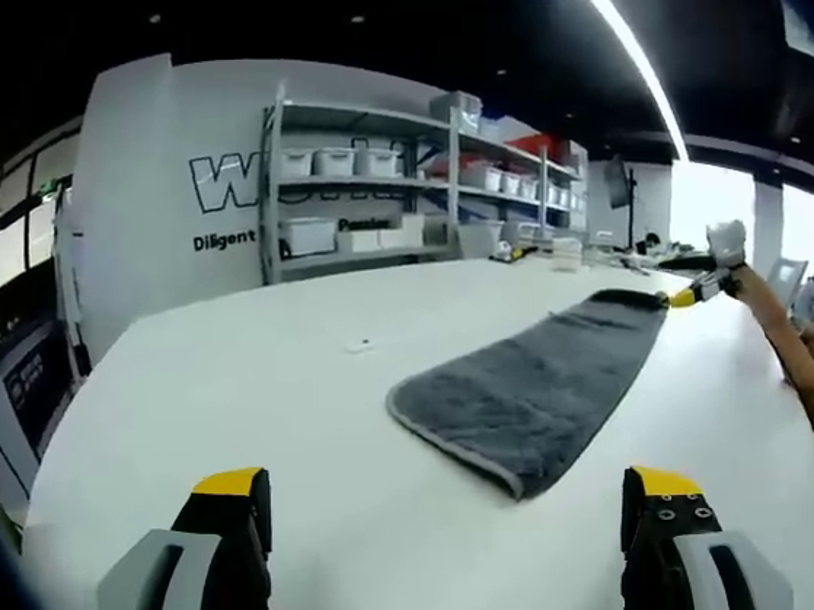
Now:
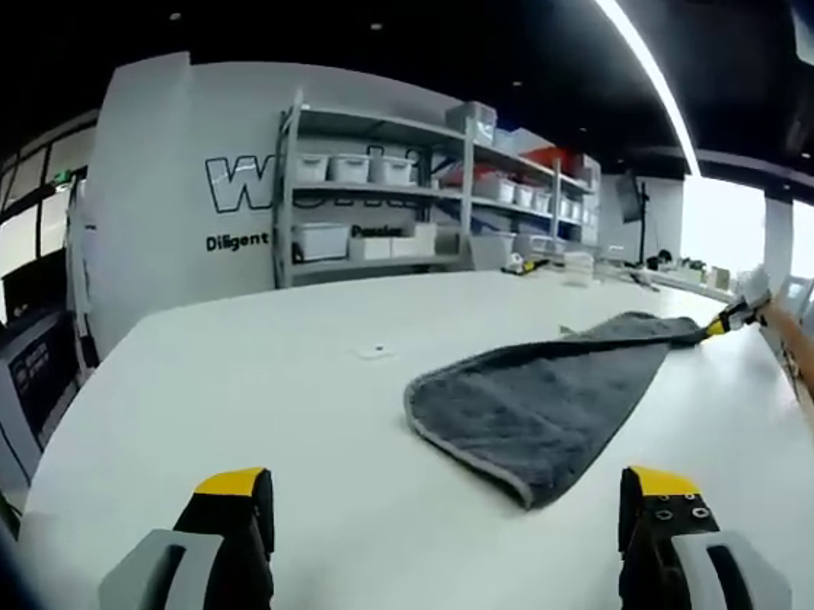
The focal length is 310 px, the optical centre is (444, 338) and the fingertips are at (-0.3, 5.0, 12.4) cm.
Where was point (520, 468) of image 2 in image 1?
[509, 458]
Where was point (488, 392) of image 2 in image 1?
[475, 381]
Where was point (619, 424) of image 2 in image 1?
[610, 410]
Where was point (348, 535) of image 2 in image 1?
[339, 531]
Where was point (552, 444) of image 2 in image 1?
[541, 432]
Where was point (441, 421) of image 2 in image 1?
[428, 412]
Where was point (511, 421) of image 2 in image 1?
[499, 410]
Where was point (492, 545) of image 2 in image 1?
[485, 540]
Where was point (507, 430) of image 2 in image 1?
[495, 419]
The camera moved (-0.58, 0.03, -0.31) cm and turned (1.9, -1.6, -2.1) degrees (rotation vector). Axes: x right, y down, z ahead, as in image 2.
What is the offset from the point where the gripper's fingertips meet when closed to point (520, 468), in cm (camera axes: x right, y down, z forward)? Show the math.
In image 1: (509, 458)
Lens distortion: small
Without the rotation = (509, 458) rotated by (-1.9, 1.6, 2.1) degrees = (514, 473)
Parallax in x = 514 − 520 = -6 px, too small to triangulate
Depth by eye ≈ 19.5 cm
Right of the camera ≈ 5.2 cm
Down from the camera ≈ 8.9 cm
From the fingertips = (right, down, depth) − fingertips = (5.2, 8.9, 19.5) − (-0.3, 5.0, 12.4) = (5.5, 3.9, 7.1) cm
Between the fingers? no
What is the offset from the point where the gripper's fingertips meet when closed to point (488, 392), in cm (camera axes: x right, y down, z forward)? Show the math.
In image 1: (475, 381)
Lens distortion: small
Without the rotation = (475, 381) rotated by (-1.9, 1.6, 2.1) degrees = (482, 393)
Parallax in x = 482 − 488 = -6 px, too small to triangulate
Depth by eye ≈ 30.3 cm
Right of the camera ≈ 4.4 cm
Down from the camera ≈ 5.4 cm
From the fingertips = (right, down, depth) − fingertips = (4.4, 5.4, 30.3) − (-0.3, 5.0, 12.4) = (4.7, 0.4, 17.9) cm
Between the fingers? no
